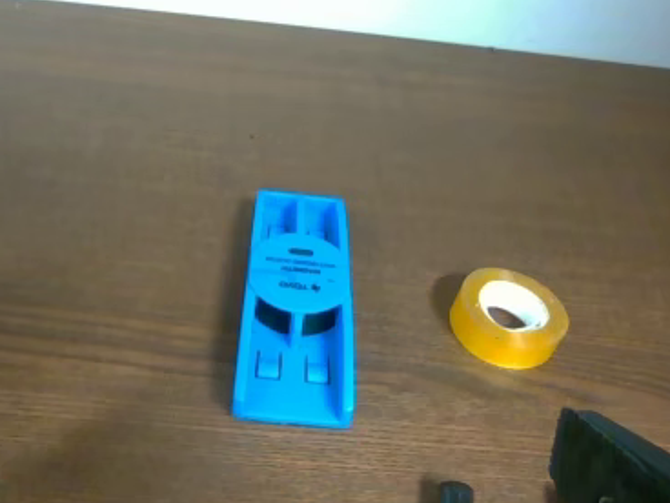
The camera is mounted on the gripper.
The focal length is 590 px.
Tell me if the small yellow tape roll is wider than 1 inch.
yes
